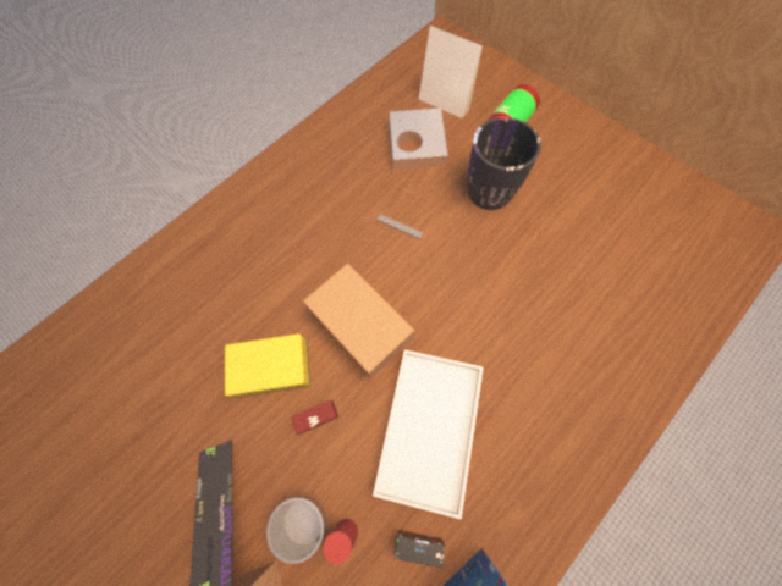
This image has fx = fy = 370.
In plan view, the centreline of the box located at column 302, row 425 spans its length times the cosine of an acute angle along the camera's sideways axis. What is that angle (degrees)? 23
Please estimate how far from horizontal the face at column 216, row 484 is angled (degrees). 27
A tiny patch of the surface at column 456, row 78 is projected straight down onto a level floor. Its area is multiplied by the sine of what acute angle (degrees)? 12
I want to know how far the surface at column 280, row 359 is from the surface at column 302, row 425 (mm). 85
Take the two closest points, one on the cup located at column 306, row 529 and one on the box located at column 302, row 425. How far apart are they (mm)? 67
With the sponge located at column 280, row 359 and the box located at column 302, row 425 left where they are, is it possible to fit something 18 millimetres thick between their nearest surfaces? Yes.
